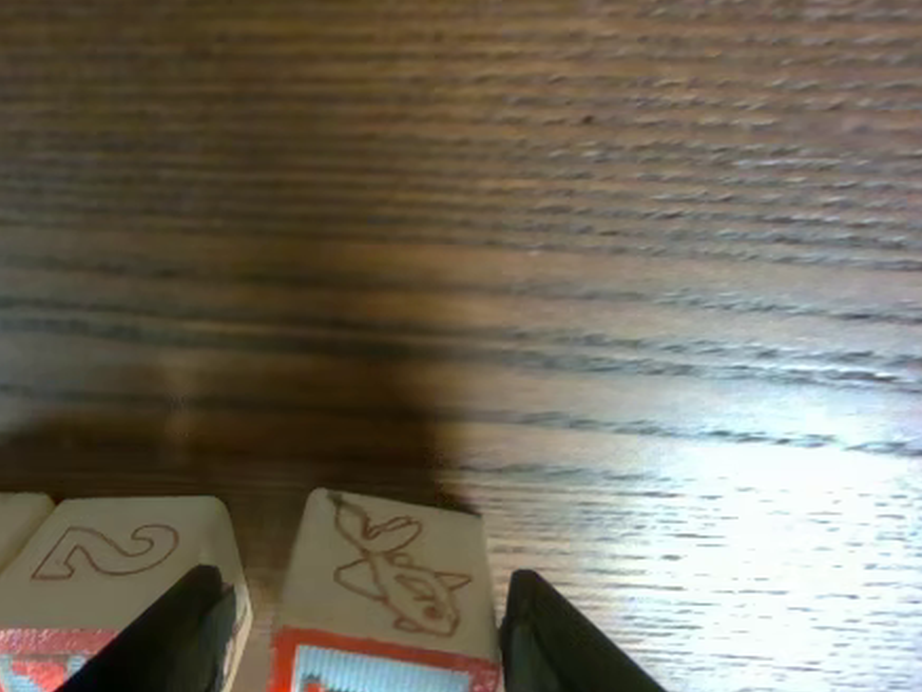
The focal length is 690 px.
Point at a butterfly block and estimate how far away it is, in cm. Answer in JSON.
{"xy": [389, 631], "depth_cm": 8.7}
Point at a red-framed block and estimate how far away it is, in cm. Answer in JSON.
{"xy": [370, 684], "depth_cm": 8.6}
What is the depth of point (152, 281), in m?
0.104
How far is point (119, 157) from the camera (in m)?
0.097
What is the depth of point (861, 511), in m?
0.108
